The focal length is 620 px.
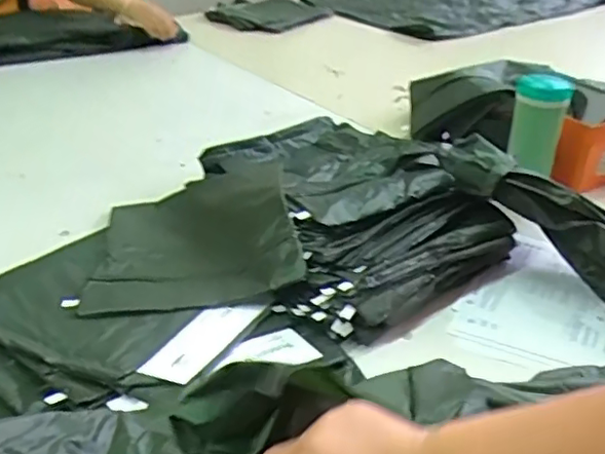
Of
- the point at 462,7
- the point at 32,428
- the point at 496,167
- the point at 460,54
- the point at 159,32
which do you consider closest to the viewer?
the point at 32,428

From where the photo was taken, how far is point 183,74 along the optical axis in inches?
54.24

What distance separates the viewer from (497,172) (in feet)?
2.569

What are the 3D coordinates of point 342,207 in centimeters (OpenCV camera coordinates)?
(5.1, -2.4, 79.0)

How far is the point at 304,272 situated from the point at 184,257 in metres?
0.171

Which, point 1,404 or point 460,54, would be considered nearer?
point 1,404

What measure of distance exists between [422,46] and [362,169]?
115.9 cm

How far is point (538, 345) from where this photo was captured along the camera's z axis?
699 mm

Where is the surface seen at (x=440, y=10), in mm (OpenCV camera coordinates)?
(414, -651, 1869)

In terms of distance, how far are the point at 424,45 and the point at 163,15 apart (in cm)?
83.2

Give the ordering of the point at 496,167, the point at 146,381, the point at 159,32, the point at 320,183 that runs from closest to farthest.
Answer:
1. the point at 146,381
2. the point at 496,167
3. the point at 320,183
4. the point at 159,32

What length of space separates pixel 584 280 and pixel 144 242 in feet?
1.870

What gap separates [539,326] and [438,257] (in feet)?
0.460

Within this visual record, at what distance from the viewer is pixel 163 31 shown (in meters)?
1.503

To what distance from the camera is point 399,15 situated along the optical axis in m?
1.856

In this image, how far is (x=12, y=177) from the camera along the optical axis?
1040 mm

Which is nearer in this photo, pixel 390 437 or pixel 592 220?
pixel 390 437

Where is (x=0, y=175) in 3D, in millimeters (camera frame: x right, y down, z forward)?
(-512, -88, 1054)

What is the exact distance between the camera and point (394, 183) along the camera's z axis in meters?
0.855

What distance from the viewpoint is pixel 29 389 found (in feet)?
1.967

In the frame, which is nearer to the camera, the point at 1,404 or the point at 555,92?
the point at 1,404

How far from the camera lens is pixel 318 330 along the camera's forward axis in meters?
0.679

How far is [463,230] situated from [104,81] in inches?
40.70
